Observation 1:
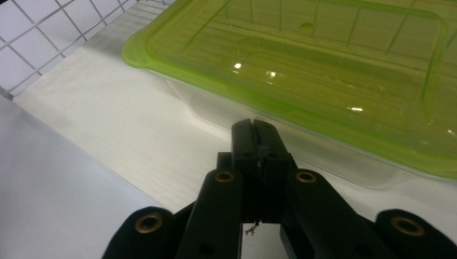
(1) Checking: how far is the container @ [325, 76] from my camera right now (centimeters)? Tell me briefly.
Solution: I'd say 15.0 cm.
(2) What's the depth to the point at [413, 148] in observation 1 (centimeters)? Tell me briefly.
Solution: Roughly 6.7 cm from the viewpoint.
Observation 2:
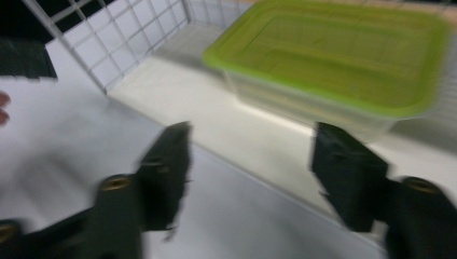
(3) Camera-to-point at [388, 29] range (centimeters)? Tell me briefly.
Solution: 18.7 cm from the camera.
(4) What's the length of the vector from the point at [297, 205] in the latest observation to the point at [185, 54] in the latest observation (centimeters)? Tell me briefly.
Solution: Approximately 21.0 cm.
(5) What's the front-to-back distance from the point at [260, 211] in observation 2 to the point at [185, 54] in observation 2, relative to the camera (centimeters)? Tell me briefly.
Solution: That's about 11.1 cm.
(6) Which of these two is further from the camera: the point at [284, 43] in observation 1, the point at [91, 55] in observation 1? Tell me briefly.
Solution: I think the point at [91, 55] in observation 1.
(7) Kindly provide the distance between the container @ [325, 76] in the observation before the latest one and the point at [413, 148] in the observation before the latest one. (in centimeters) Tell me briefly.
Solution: Best guess: 9.3 cm.
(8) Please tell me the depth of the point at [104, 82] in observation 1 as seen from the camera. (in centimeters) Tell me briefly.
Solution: It's 18.2 cm away.
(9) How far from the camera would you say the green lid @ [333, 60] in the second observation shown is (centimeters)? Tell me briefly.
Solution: Looks like 22.7 cm.
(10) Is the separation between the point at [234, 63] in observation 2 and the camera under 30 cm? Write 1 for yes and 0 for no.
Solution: 1
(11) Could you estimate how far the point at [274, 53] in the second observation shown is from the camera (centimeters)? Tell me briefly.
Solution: Maybe 24.7 cm.
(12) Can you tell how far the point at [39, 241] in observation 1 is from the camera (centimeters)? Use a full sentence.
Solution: The camera is 13.4 cm from the point at [39, 241] in observation 1.
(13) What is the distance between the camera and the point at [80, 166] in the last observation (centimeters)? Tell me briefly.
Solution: I'd estimate 22.3 cm.
